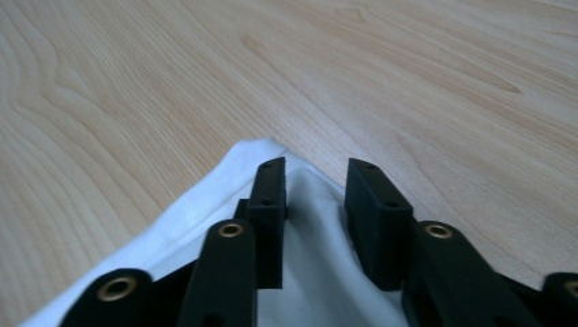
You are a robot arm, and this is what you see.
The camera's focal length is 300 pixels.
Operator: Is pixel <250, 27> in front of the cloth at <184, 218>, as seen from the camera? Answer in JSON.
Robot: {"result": false}
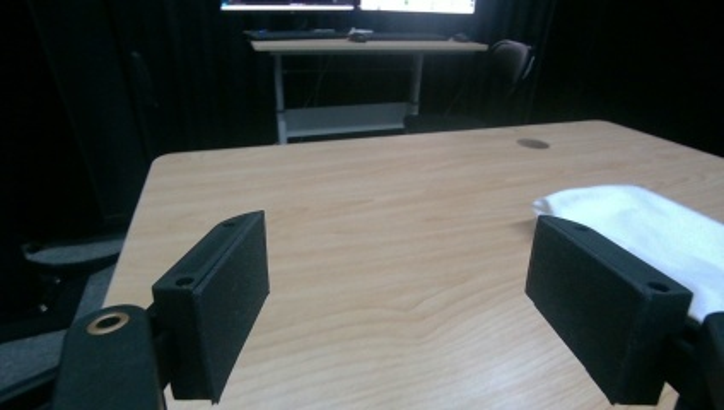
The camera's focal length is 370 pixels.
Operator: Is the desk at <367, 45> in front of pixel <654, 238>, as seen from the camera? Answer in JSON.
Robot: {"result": false}
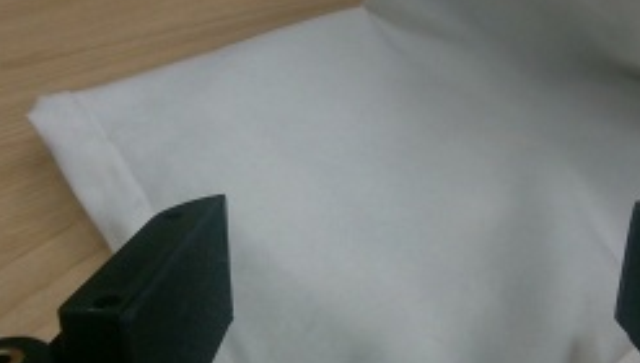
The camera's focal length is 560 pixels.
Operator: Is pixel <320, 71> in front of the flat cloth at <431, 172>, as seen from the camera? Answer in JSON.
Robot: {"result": false}
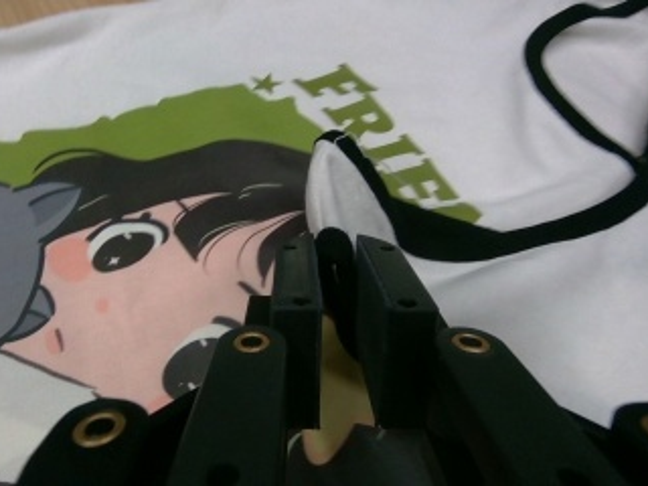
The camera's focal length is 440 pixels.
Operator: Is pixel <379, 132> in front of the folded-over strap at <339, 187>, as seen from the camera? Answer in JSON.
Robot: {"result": false}
